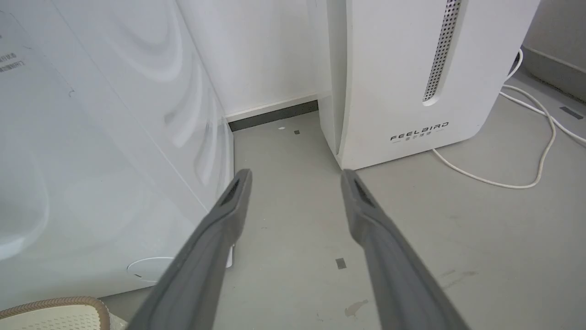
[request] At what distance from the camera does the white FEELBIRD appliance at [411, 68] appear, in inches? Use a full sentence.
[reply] From the lens, the white FEELBIRD appliance at [411, 68] is about 15.6 in away.
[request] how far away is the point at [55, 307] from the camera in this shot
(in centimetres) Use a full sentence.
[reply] Relative to the camera, the point at [55, 307] sits at a depth of 33.0 cm.
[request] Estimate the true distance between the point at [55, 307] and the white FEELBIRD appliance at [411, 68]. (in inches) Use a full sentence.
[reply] The point at [55, 307] and the white FEELBIRD appliance at [411, 68] sit about 28.0 in from each other.
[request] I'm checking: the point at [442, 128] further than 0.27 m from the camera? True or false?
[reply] true
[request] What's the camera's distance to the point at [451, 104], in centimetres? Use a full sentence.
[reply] The distance between the lens and the point at [451, 104] is 47.7 cm.
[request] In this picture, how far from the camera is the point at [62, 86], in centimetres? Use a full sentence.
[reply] The depth of the point at [62, 86] is 17.4 cm.
